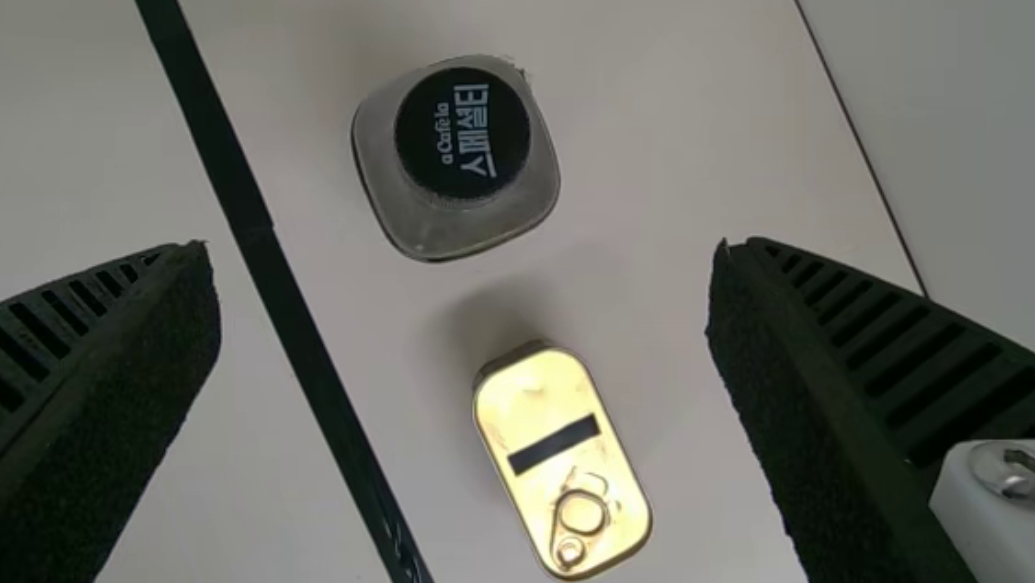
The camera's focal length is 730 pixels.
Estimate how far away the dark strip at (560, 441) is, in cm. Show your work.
Physical size ~ 4.2 cm
Endpoints: (511, 466), (596, 423)
Size in the image = sqrt((596 - 511)**2 + (466 - 423)**2) = 95 px
Distance from the camera = focal length * physical size / size in the image = 730 * 4.2 / 95 = 32.3 cm
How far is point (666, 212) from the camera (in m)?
0.38
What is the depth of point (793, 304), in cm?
9.4
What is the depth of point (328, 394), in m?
0.35
